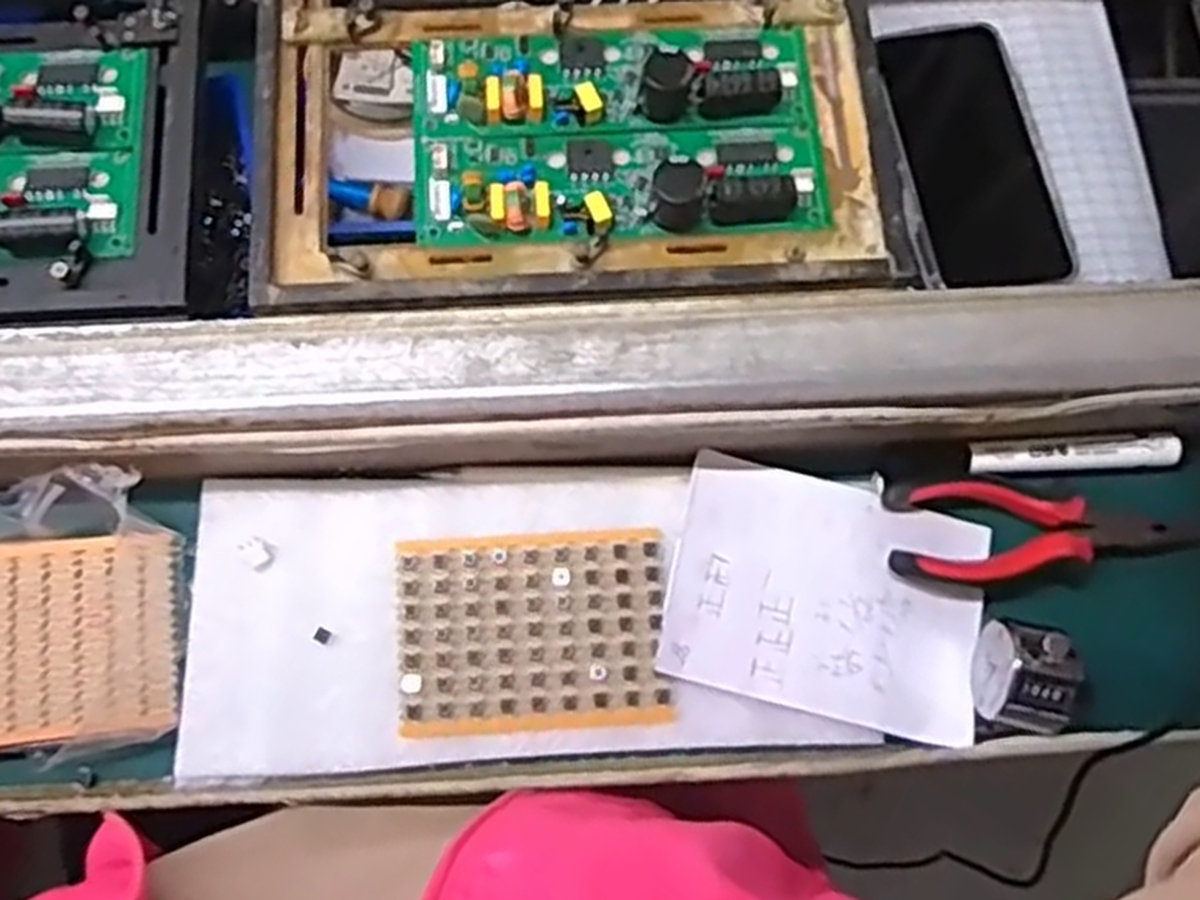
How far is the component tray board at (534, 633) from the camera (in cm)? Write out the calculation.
Edges: (397, 633), (659, 633)
True size ≈ 11.8 cm
Size in the image = 659 − 397 = 262 px
Focal length ≈ 1050 px
Depth = focal length × true size / size in the image = 1050 × 11.8 / 262 = 47.3 cm
